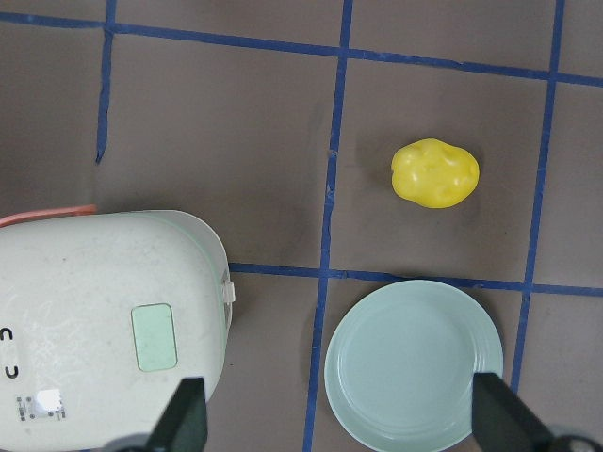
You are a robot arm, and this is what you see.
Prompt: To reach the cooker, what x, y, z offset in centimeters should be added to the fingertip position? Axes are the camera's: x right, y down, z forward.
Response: (-14.6, 0.5, 12.9)

